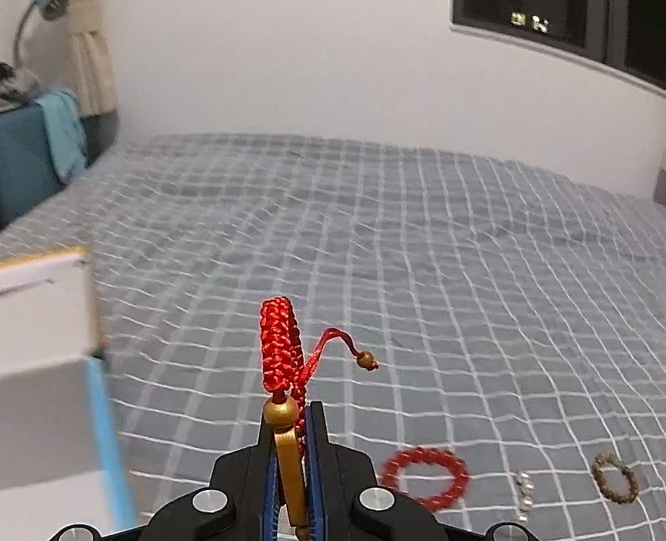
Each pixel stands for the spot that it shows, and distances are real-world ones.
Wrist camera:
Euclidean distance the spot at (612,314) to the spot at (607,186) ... 72.8 cm.
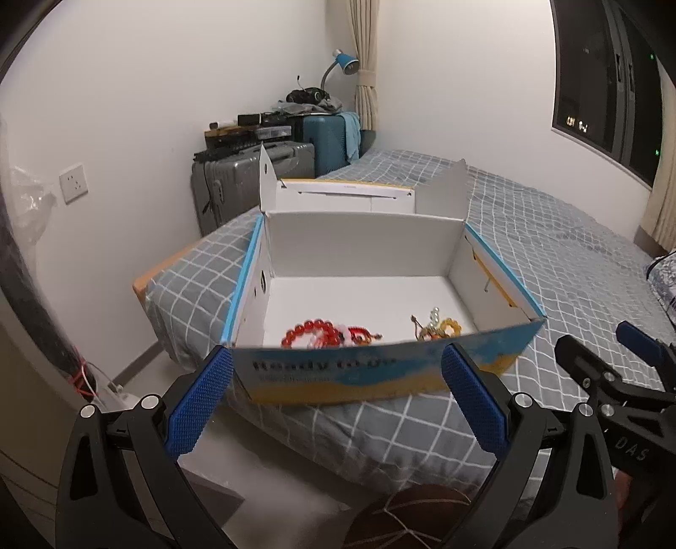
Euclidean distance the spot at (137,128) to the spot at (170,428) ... 90.1 cm.
